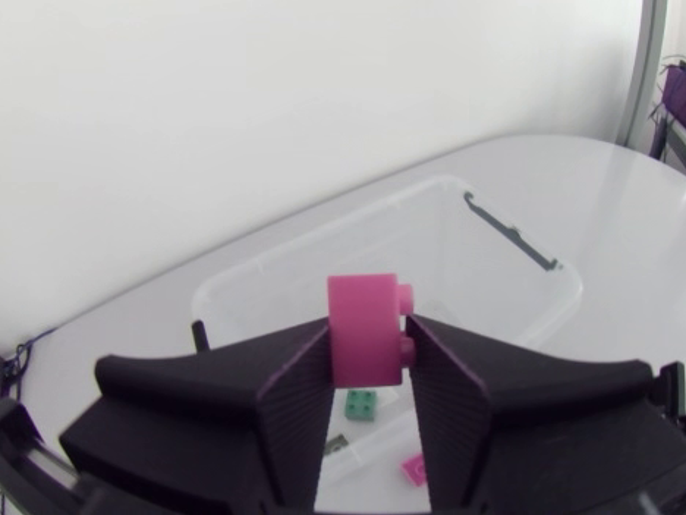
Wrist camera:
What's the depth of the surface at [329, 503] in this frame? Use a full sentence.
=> The surface at [329, 503] has a depth from the camera of 281 mm.
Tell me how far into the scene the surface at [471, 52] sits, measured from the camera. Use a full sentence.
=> Seen from the camera, the surface at [471, 52] lies at a depth of 528 mm.
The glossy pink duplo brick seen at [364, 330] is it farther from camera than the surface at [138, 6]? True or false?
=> false
